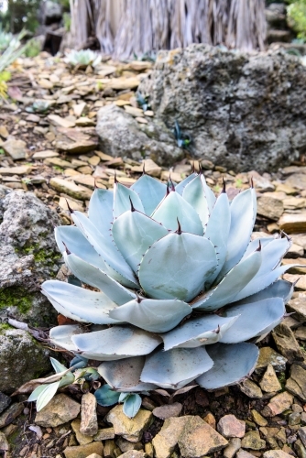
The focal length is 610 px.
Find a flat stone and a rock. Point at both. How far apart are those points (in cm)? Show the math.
Flat stone: at (128, 423), depth: about 96.0 cm
Rock: at (135, 137), depth: about 185.7 cm
Gap across the image: about 58.1 cm
Depth gap = 185.7 - 96.0 = 89.7 cm
Distance = sqrt(gap across the image^2 + depth gap^2) = sqrt(58.1^2 + 89.7^2) = 106.9 cm
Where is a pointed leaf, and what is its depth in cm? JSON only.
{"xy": [239, 228], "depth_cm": 107.0}
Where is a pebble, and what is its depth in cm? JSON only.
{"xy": [231, 427], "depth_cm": 95.8}
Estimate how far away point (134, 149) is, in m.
1.85
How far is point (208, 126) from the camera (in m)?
1.97
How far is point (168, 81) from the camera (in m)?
2.01
